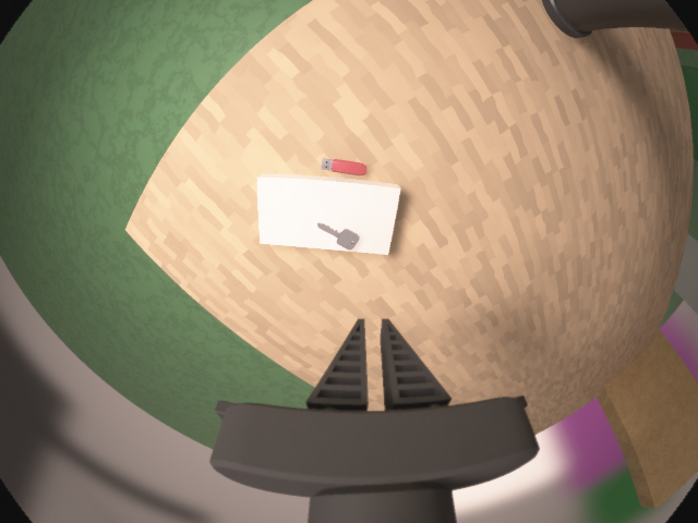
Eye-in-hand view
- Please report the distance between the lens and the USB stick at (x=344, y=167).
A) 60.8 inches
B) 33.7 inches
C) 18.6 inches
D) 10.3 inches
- D)
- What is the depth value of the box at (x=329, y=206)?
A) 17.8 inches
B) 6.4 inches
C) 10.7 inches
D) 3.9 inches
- C)
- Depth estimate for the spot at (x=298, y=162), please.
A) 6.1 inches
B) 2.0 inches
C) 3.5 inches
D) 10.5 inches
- D)
